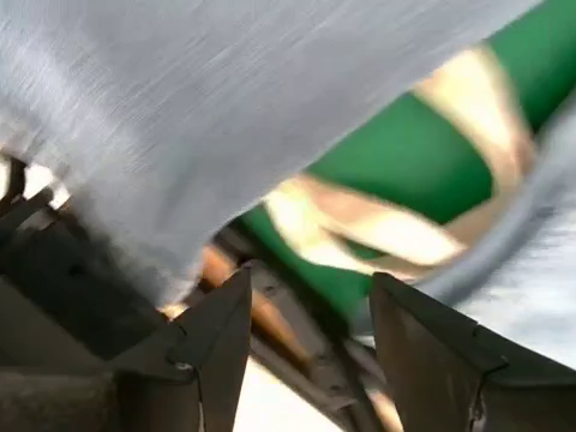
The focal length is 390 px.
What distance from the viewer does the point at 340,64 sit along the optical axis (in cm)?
17.6

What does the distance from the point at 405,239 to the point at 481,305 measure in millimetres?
76

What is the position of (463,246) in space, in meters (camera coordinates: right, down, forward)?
(0.107, 0.019, 0.244)

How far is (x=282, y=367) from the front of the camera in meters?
0.259

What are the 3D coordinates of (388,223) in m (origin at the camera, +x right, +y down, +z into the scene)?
(0.059, 0.005, 0.237)

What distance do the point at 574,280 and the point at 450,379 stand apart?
0.832 ft

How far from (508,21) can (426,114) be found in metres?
0.053

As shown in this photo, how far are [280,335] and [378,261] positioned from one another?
0.080 metres

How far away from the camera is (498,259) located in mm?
251

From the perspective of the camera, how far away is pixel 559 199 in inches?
9.36

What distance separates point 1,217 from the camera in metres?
0.116

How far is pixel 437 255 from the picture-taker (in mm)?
244

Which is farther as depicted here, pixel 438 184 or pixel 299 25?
pixel 438 184

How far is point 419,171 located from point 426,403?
17.7 centimetres

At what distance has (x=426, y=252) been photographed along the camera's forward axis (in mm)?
243

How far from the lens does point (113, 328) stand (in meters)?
0.118

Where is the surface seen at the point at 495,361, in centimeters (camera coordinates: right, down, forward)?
(3.1, 2.2, 6.0)

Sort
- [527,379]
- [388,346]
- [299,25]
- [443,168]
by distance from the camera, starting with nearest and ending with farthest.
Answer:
1. [527,379]
2. [388,346]
3. [299,25]
4. [443,168]

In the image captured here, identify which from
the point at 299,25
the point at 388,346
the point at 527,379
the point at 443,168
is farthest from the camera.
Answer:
the point at 443,168

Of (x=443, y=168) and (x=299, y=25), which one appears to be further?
(x=443, y=168)

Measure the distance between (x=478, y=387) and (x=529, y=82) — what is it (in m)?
0.197

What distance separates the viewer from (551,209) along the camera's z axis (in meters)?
0.241
